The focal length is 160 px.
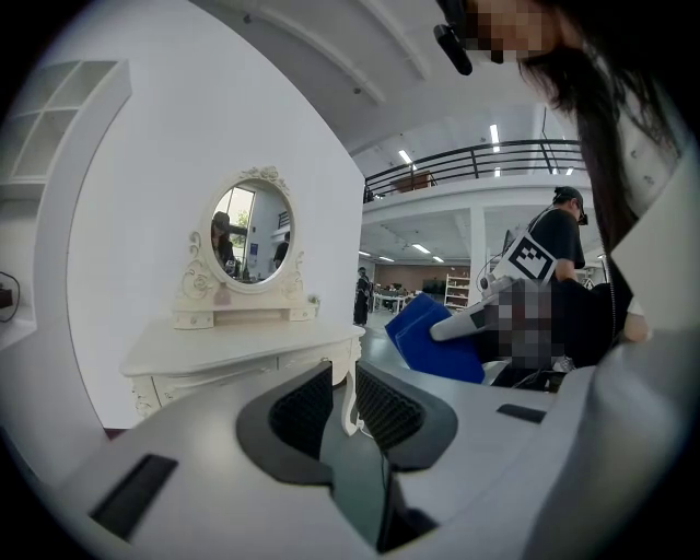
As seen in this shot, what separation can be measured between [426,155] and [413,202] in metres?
2.795

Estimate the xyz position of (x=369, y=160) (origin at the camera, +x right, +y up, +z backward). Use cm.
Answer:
(70.9, 394.3, -470.4)

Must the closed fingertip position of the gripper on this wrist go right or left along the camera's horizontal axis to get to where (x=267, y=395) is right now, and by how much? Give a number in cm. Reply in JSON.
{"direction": "left", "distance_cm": 4.5}

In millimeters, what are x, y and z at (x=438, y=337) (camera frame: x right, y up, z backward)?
(115, -74, -188)

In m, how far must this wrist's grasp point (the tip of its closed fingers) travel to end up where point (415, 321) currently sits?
0.127

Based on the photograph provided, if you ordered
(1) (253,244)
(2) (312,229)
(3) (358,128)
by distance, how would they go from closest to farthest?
1. (1) (253,244)
2. (2) (312,229)
3. (3) (358,128)

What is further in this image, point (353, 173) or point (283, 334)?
point (353, 173)

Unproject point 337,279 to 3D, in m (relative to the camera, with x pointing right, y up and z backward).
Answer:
(-0.079, 0.002, -1.275)

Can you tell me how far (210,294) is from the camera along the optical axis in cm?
64.5

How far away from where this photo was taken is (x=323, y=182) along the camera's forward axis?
1.100m

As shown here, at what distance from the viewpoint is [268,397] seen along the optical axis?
0.061m

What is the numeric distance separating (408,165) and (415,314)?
4.100 metres

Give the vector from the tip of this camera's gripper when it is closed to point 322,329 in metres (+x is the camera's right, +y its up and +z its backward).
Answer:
(-0.137, -0.200, -0.697)

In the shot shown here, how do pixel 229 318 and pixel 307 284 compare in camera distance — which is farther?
pixel 307 284

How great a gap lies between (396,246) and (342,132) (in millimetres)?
3823

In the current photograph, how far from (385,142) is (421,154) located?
1.175m

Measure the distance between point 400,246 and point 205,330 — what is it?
524.8 cm

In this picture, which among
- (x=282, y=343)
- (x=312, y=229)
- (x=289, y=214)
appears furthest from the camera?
(x=312, y=229)

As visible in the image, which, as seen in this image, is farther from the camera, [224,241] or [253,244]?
[253,244]

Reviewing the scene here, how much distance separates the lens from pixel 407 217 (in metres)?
3.128

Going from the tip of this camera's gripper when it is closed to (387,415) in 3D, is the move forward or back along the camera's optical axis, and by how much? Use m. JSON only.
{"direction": "back", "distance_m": 0.037}

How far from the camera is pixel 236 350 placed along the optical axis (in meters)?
0.460

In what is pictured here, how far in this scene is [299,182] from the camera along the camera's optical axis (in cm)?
95.0

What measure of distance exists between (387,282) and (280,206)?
587.0cm

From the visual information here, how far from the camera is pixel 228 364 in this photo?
1.275 feet

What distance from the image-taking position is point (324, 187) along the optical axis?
1.111m

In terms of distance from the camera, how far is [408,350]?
194 millimetres
